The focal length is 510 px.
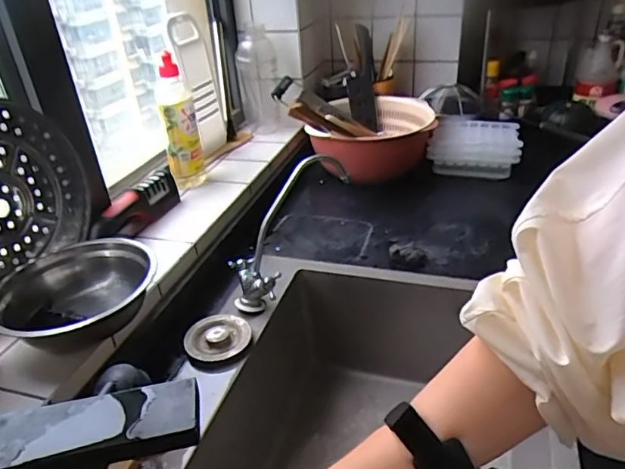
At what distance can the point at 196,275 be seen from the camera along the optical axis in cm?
74.4

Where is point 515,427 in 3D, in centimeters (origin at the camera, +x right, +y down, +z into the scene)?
(13.5, 12.8, 34.0)

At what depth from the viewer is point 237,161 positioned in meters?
1.029

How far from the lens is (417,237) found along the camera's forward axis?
87.0 cm

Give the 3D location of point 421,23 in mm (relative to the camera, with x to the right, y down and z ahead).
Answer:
(256, -493, 1201)

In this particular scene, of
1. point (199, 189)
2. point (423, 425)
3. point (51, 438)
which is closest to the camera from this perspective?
point (51, 438)

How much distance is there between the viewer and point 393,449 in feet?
1.151

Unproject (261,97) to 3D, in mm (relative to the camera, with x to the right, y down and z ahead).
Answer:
(-117, -312, 1172)

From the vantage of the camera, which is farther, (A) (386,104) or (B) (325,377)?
(A) (386,104)

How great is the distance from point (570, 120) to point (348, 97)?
508mm

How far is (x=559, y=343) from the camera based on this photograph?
30.0cm

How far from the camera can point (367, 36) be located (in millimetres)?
1196

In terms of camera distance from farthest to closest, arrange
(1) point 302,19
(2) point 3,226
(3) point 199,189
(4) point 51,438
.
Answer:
(1) point 302,19
(3) point 199,189
(2) point 3,226
(4) point 51,438

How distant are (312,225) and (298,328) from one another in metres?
0.191

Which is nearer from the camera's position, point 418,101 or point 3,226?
point 3,226

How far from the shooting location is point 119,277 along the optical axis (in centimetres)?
65.1

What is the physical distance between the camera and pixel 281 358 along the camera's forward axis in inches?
33.88

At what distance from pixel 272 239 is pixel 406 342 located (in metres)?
0.301

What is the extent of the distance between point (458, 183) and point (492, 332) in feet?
2.493

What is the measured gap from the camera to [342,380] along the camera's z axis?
2.893 feet

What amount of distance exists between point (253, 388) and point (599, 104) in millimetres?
1004

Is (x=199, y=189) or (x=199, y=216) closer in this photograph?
(x=199, y=216)

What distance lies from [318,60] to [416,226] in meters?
0.527
